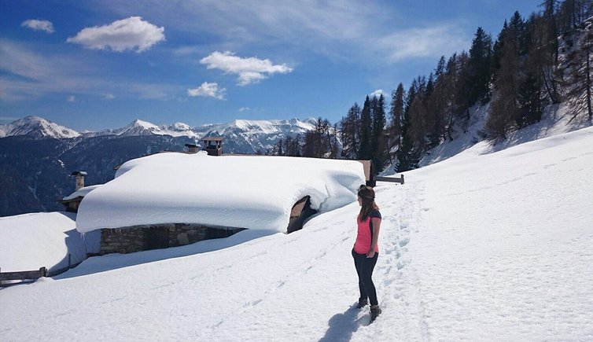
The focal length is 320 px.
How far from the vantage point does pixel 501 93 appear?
1503 inches

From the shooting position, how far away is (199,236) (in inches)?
551

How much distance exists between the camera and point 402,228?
9.60 m

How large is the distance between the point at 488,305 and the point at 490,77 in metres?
55.1

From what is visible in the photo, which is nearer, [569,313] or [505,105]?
[569,313]

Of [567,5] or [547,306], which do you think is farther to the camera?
[567,5]

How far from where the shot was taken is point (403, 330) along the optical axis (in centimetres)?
460

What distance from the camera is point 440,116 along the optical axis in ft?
159

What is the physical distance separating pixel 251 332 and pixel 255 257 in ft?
14.8

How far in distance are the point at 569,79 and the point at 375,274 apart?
4431cm

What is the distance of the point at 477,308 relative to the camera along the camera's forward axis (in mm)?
4652

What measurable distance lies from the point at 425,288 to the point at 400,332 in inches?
50.3

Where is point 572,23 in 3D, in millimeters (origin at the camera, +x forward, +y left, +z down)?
(52656, -46184, -24702)

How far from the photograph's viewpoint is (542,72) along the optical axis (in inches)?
1393

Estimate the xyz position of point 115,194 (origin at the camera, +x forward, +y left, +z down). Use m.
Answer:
(15.10, 8.69, 1.13)

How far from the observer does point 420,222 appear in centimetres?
994

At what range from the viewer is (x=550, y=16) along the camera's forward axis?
4622 centimetres

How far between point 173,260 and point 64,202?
21434 mm

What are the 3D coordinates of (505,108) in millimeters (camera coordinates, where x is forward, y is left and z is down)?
(36531, -24202, -7292)

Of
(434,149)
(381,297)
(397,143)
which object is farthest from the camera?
(397,143)

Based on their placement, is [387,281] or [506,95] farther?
[506,95]

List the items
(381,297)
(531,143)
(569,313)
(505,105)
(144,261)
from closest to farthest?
(569,313) → (381,297) → (144,261) → (531,143) → (505,105)

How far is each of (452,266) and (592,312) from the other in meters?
2.35
